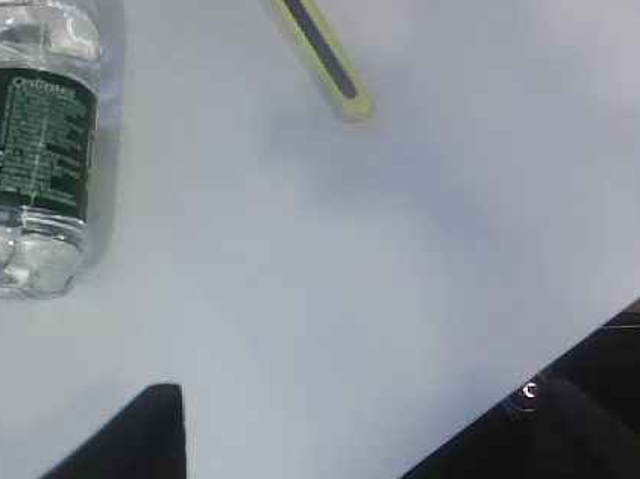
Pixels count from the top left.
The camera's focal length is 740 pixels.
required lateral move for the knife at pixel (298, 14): left
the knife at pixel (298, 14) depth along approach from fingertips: 25.5 cm
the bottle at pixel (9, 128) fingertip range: 21.0 cm
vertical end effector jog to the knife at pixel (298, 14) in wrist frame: up 4.6 cm
